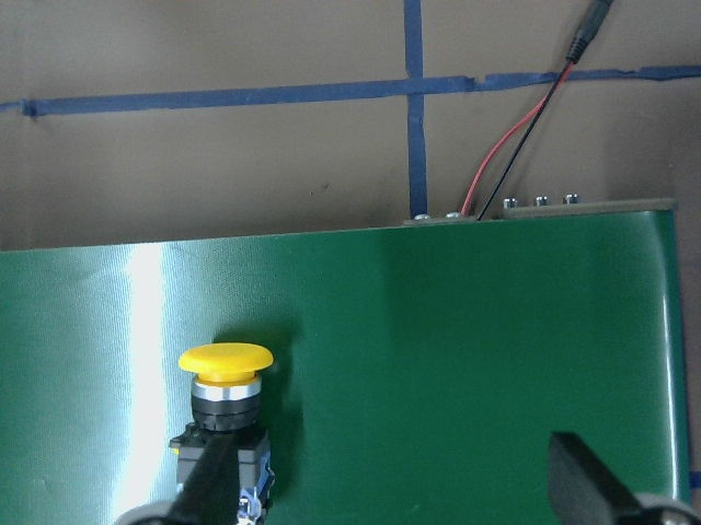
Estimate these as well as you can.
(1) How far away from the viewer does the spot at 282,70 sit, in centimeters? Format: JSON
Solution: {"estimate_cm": 30.5}
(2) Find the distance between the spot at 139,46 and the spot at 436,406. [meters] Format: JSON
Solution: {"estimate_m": 0.271}
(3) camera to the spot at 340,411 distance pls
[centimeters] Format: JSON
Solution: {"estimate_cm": 23.6}
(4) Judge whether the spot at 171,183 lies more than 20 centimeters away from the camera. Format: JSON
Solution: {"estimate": true}
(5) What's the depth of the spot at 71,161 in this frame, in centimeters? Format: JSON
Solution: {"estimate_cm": 31.0}
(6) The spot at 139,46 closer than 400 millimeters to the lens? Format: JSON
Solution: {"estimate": true}
